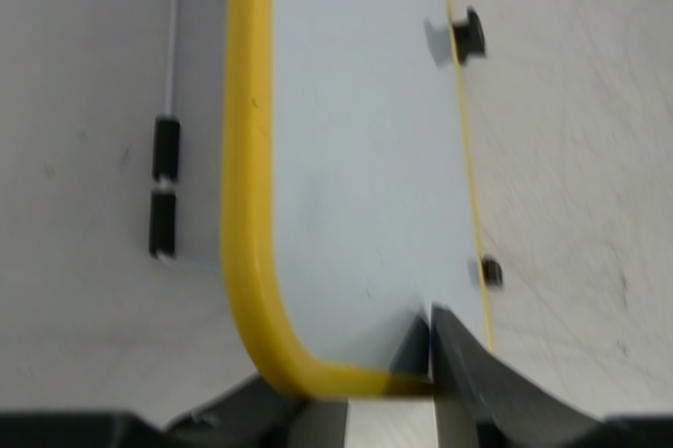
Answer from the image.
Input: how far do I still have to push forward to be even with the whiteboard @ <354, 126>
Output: 0.018 meters
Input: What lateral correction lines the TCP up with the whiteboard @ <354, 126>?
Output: left by 0.008 meters
